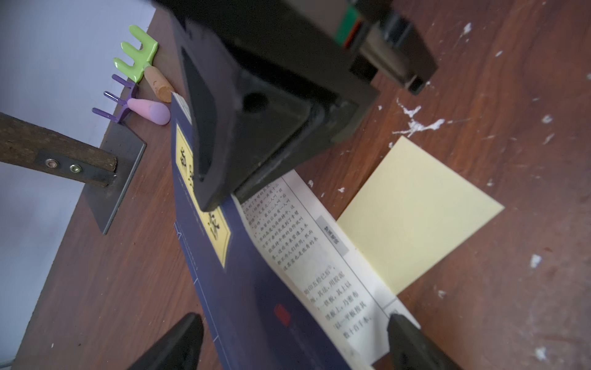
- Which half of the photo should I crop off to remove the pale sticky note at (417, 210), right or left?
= right
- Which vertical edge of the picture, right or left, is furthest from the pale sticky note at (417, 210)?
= left
